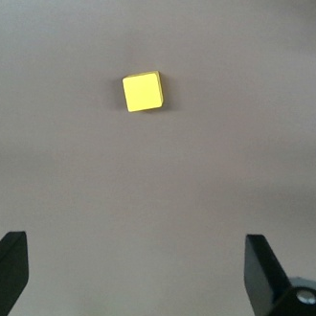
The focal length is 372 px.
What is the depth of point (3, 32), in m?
0.576
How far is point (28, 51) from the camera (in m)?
0.580
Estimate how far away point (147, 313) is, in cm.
64.8
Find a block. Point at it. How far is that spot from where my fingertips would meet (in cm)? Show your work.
Where the fingertips would meet: pixel (139, 243), depth ≈ 16.4 cm
Block: pixel (143, 92), depth ≈ 53.0 cm
Ahead = object depth − fingertip depth = 53.0 − 16.4 = 36.6 cm
Right of the fingertips ≈ -1.9 cm
Down from the fingertips ≈ -8.3 cm
Total distance = √(ahead² + right² + down²) = √(36.6² + (-1.9)² + (-8.3)²) = 37.6 cm
